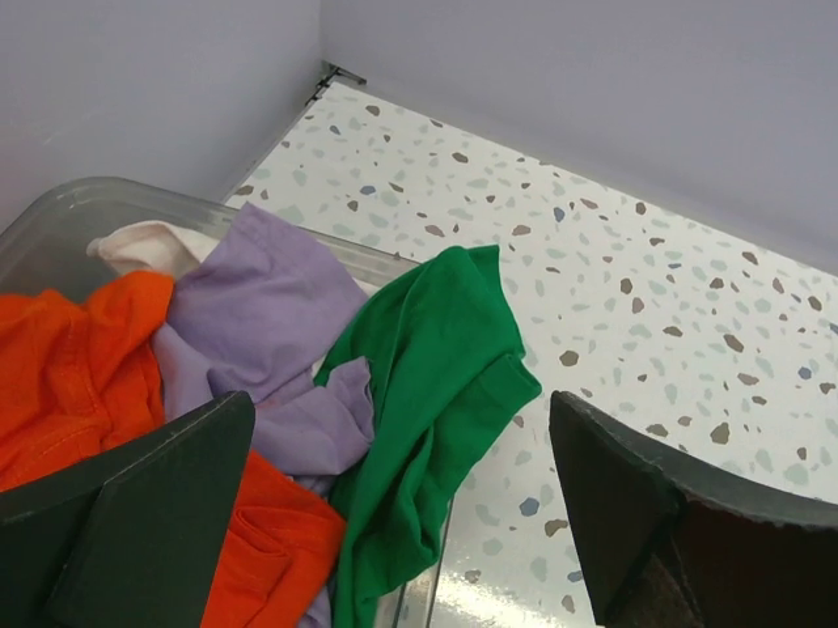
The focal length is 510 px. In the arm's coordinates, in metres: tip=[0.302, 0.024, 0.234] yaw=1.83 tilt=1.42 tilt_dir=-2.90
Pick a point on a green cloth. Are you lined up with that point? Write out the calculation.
Green cloth: at (437, 334)
Spot straight below the gripper: (371, 503)
Offset right in the picture ≈ 0.034 m
Offset up in the picture ≈ 0.096 m
Picture right, in the arm's axes = (cos(yaw), sin(yaw)) = (cos(1.83), sin(1.83)) = (-0.256, 0.967)
Picture up, in the arm's axes = (-sin(yaw), cos(yaw)) = (-0.967, -0.256)
Move = offset right × picture right + offset up × picture up = 0.034 × (-0.256, 0.967) + 0.096 × (-0.967, -0.256) = (-0.102, 0.008) m
Goal = tip + move = (0.302, 0.024) + (-0.102, 0.008) = (0.200, 0.032) m
Length of the move = √((-0.102)² + 0.008²) = 0.102 m
Lined up (within 0.02 m)? 0.102 ≥ 0.02, so no
